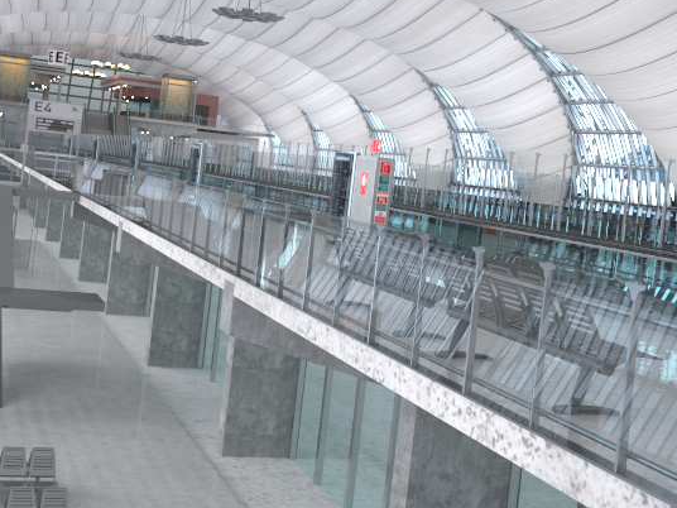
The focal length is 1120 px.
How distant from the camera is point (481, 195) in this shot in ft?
71.7

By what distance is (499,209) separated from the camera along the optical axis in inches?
832

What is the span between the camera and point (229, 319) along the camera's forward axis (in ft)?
48.0

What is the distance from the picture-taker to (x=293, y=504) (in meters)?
22.3

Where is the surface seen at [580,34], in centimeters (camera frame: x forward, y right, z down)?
(5468, 1195, -1081)

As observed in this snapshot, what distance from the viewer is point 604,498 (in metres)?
6.38

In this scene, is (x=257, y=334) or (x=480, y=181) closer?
(x=257, y=334)

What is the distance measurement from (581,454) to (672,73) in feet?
168

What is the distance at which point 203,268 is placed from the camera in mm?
16274

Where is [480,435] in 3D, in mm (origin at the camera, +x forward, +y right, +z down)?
(7827, 977, 1239)

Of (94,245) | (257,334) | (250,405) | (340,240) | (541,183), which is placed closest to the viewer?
(340,240)

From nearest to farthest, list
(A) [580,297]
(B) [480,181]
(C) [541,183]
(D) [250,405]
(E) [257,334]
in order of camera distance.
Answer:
1. (A) [580,297]
2. (E) [257,334]
3. (C) [541,183]
4. (B) [480,181]
5. (D) [250,405]

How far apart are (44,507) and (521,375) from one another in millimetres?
12782

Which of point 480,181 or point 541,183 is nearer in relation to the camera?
point 541,183

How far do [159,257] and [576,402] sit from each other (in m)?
18.4

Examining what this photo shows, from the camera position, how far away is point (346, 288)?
1053cm

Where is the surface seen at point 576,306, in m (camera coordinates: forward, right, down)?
(6.75, 1.42, 0.31)

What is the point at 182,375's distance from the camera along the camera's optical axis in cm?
3368

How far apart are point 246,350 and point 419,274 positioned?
16.5 m

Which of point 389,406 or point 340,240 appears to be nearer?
point 340,240

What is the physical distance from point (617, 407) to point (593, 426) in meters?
0.27

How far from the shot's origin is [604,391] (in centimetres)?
642

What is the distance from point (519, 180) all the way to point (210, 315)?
1596 centimetres
